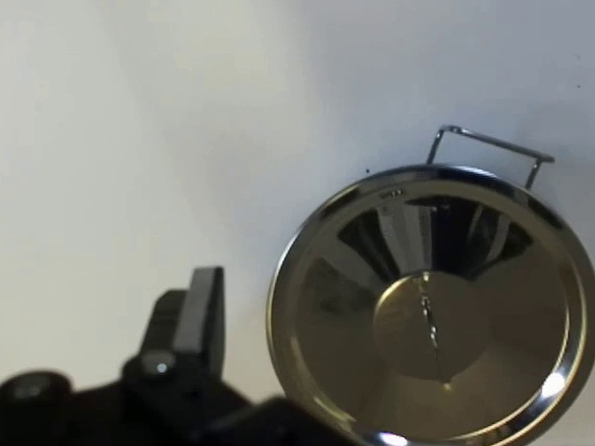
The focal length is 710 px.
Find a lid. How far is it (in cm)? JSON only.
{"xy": [436, 299], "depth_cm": 21.2}
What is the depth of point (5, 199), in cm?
26.0
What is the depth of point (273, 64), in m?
0.237
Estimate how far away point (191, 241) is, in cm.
25.7
